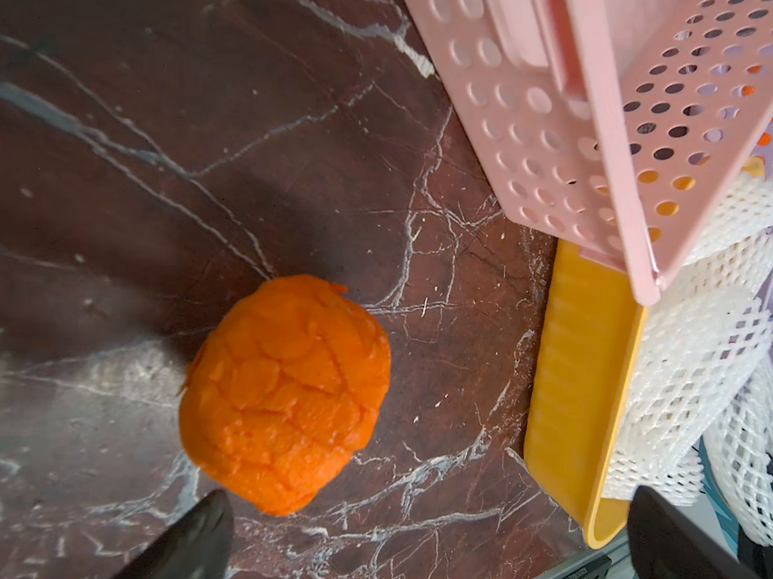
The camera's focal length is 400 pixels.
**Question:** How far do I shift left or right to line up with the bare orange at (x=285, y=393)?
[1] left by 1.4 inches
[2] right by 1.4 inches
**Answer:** 1

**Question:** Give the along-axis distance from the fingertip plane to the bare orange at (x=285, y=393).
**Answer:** 0.6 inches

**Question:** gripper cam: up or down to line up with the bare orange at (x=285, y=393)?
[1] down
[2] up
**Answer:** 2

